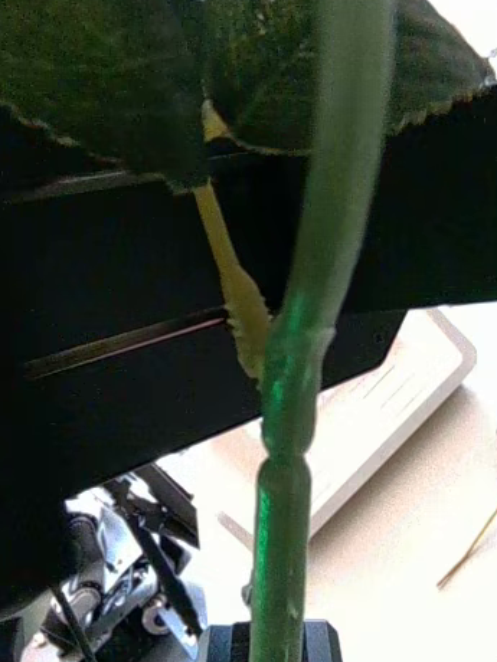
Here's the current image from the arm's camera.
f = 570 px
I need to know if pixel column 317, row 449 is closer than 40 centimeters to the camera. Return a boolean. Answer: false
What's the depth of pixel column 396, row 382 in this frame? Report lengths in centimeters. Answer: 80.0 centimeters from the camera.
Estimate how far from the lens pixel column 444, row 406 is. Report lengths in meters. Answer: Roughly 0.689 meters from the viewpoint.
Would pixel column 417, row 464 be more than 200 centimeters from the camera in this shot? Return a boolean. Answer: false
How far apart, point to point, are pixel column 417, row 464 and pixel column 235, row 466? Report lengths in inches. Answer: They're about 12.9 inches apart.
